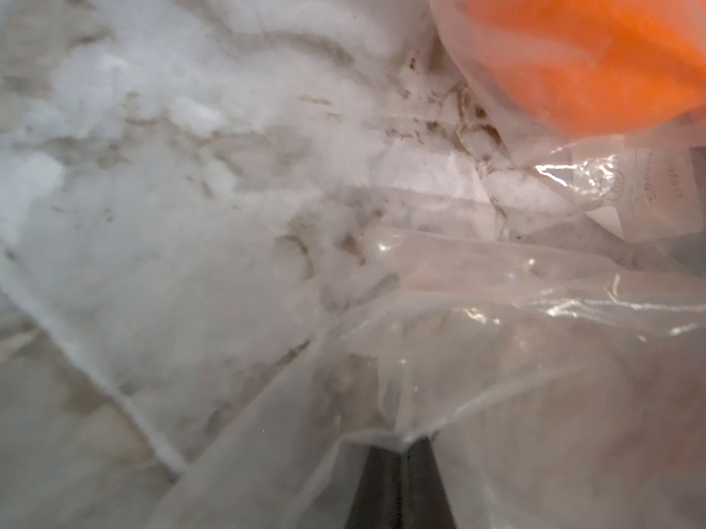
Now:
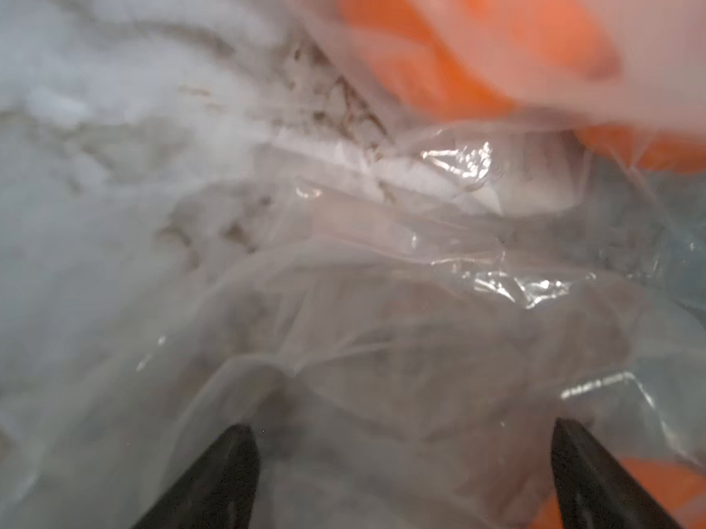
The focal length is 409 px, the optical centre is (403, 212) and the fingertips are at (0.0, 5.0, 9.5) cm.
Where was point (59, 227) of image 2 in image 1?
[193, 230]
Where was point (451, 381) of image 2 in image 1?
[568, 417]
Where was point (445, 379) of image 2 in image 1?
[560, 419]
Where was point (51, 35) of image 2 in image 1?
[193, 47]
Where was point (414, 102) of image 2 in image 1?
[554, 115]
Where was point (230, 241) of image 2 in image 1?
[344, 251]
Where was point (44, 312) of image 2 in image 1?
[177, 312]
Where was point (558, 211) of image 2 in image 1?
[685, 236]
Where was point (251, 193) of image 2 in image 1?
[364, 204]
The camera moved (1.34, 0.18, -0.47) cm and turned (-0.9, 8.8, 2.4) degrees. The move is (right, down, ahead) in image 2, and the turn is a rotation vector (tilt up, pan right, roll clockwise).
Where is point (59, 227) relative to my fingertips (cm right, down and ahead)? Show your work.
In image 1: (193, 230)
Lens distortion: small
Without the rotation = (193, 230) rotated by (0.9, -8.8, -2.4) degrees = (107, 236)
Shift in x = 107 - 59 = 48 px
Pixels from centre = 107 - 403 = -296 px
Depth = (focal length * move right - pixels from centre * move ahead) / shift = (409 * 1.34 - (-296) * (-0.47)) / 48 = (548.06 - 139.12) / 48 = 408.94 / 48 = 8.5 cm
Right of the camera = (x - centre x) * depth / focal length = (59 - 403) * 8.5 / 409 = -7.1 cm
Down from the camera = (y - centre y) * depth / focal length = (227 - 212) * 8.5 / 409 = 0.3 cm
Offset = (right, down, depth) - fingertips = (-7.1, 0.3, 8.5) - (0.0, 5.0, 9.5) = (-7.1, -4.7, -1.0) cm
Between the fingers? no
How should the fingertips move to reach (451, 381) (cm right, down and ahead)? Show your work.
In image 1: (568, 417)
Lens distortion: small
Without the rotation = (568, 417) rotated by (0.9, -8.8, -2.4) degrees = (505, 394)
Shift in x = 505 - 451 = 54 px
Pixels from centre = 505 - 403 = 102 px
Depth = (focal length * move right - pixels from centre * move ahead) / shift = (409 * 1.34 - 102 * (-0.47)) / 54 = (548.06 - (-47.94)) / 54 = 596 / 54 = 11.0 cm
Right of the camera: about 1.3 cm
Down from the camera: about 4.2 cm
Offset = (right, down, depth) - fingertips = (1.3, 4.2, 11.0) - (0.0, 5.0, 9.5) = (1.3, -0.8, 1.5) cm
Between the fingers? no
